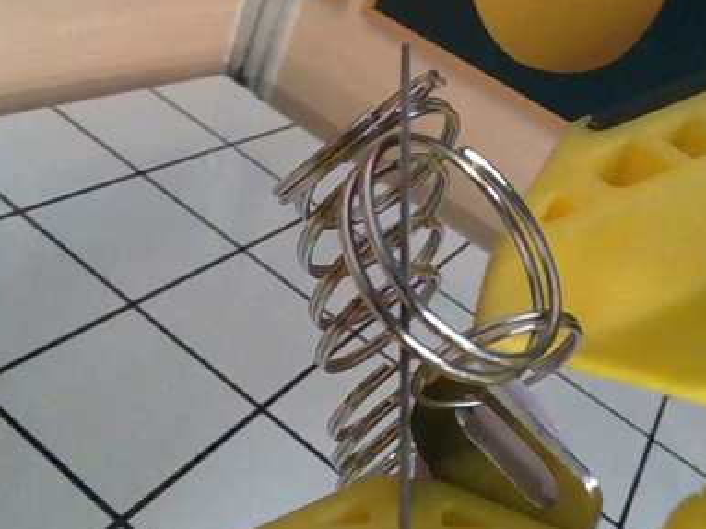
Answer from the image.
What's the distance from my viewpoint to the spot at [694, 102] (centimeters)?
Around 11.2 centimeters.
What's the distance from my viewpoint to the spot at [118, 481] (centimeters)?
Around 34.1 centimeters.
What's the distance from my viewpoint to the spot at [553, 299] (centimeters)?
Around 9.1 centimeters.
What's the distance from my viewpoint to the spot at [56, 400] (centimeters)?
Around 36.3 centimeters.
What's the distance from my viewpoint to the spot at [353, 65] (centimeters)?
Around 73.7 centimeters.
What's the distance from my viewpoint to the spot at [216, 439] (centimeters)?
Around 37.8 centimeters.
